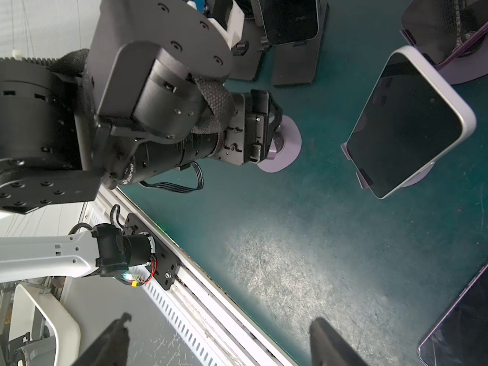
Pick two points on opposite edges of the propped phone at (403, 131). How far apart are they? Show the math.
Real size ≈ 7.2 cm
Edges: (370, 95), (433, 165)
Size in pixels = √((433 - 370)² + (165 - 95)²) = 94 px
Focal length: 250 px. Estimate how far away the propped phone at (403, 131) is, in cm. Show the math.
Depth = focal length · real size / size in pixels = 250 · 7.2 / 94 = 19.1 cm
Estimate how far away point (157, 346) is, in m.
0.521
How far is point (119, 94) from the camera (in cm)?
13.1
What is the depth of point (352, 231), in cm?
32.4
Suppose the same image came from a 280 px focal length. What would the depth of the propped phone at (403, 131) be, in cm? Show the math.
Depth = focal length · real size / size in pixels = 280 · 7.2 / 94 = 21.4 cm
